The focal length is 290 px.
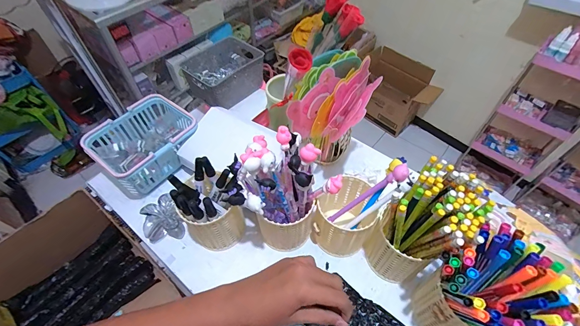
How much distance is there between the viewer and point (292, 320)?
354 millimetres

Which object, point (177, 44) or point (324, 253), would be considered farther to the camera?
point (177, 44)

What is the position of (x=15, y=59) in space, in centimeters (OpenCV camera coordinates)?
(-139.6, -52.7, 147.1)

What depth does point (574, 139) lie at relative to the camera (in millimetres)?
1323

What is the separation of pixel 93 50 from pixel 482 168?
2221mm

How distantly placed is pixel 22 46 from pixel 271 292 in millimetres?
1886

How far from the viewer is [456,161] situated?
1.83 meters

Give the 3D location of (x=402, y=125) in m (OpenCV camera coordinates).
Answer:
(0.745, -0.247, 1.916)

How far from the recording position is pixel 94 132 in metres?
0.48

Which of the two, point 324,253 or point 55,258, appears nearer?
point 324,253

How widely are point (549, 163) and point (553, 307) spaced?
5.034ft

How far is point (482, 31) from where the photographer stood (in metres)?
1.47

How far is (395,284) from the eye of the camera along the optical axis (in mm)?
418

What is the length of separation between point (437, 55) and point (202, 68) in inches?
62.15

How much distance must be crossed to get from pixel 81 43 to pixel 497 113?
207.2 cm

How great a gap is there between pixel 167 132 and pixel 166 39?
910 mm

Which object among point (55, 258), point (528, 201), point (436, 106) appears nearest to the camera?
point (55, 258)

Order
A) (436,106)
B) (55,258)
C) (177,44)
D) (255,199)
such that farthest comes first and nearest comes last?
(436,106)
(177,44)
(55,258)
(255,199)

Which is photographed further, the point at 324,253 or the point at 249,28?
the point at 249,28

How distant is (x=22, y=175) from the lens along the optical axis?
5.466ft

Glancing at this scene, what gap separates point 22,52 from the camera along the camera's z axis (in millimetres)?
1508

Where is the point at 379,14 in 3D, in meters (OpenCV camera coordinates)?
(0.564, -0.931, 1.819)

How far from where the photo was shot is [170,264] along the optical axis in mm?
430
